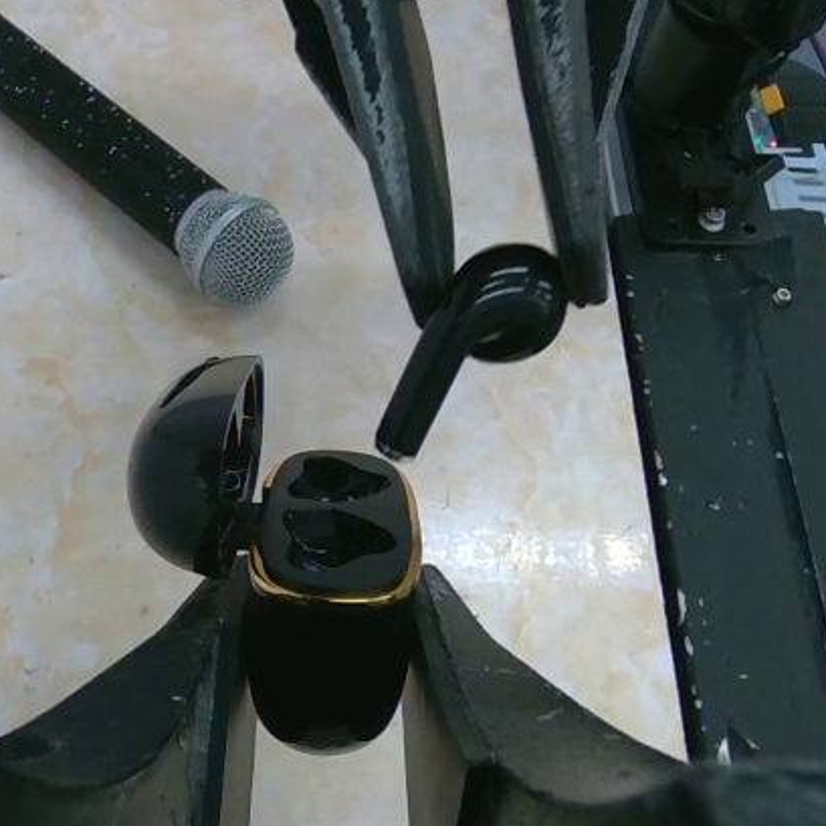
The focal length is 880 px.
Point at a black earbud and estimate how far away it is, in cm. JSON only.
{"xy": [493, 324], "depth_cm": 10.6}
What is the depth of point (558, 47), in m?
0.098
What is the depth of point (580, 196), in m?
0.101
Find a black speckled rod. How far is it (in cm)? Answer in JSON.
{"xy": [71, 120], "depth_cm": 41.8}
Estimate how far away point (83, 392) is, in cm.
39.9
